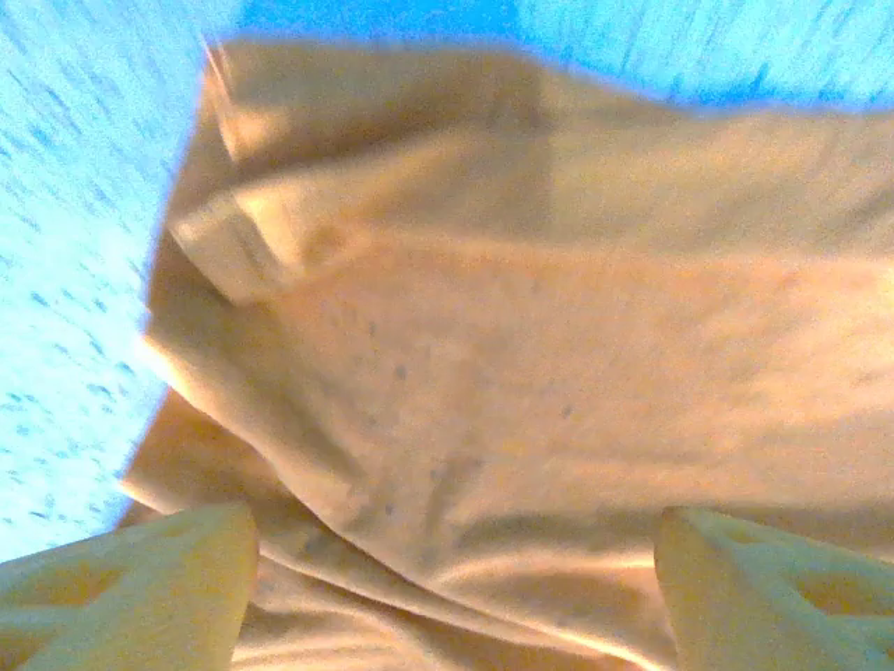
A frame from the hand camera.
In the pointing direction, the distance still to close between the jaws and the cloth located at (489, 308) is 8.5 centimeters.
Taken left-right from the claw, the cloth is located 1.0 centimeters right.
